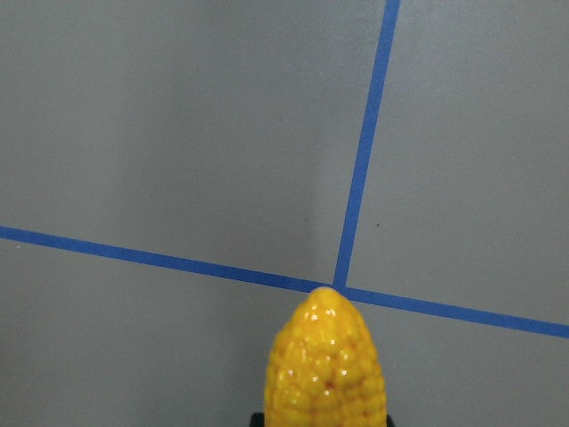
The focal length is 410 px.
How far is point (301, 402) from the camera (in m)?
0.148
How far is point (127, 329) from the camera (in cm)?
33.6
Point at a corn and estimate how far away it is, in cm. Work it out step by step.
Location: (324, 378)
Endpoints: (269, 357), (377, 357)
Size in the image = 377 - 269 = 108 px
Actual size ≈ 4.2 cm
Depth = focal length * actual size / size in the image = 410 * 4.2 / 108 = 15.9 cm
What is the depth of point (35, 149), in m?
0.325
